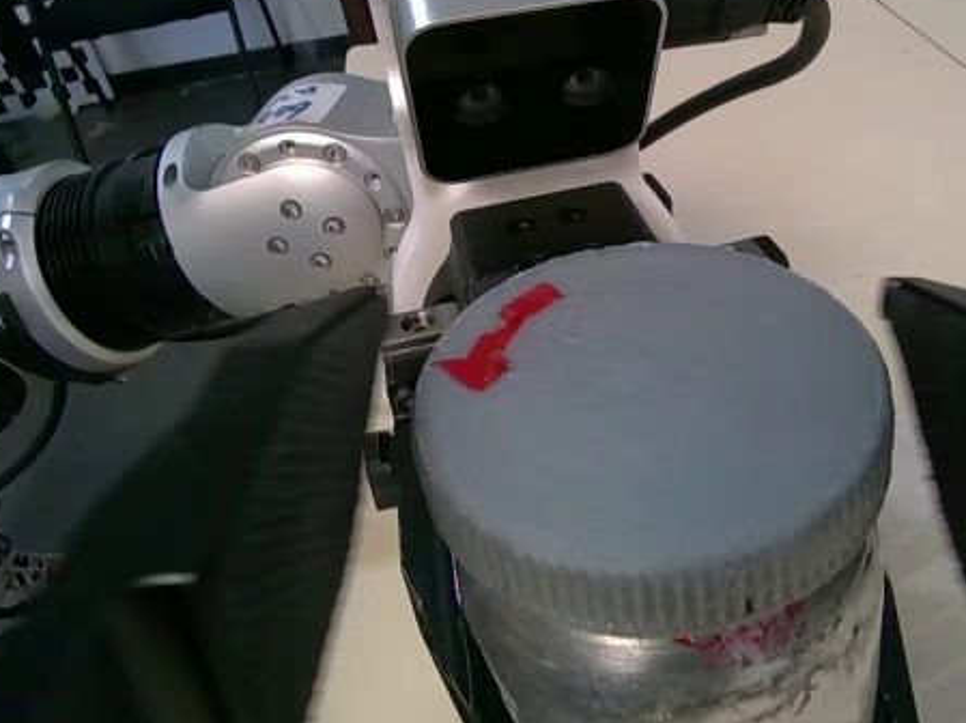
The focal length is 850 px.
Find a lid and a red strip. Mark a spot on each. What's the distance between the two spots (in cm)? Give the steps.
Lid: at (657, 420), depth ≈ 8.1 cm
Red strip: at (485, 366), depth ≈ 8.9 cm
Gap in the image plane ≈ 1.8 cm
Depth gap = 8.9 - 8.1 = 0.8 cm
Total distance = √(gap in the image plane² + depth gap²) = √(1.8² + 0.8²) = 2.0 cm
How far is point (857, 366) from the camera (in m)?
0.084
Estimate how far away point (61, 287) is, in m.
0.241
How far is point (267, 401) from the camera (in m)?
0.070
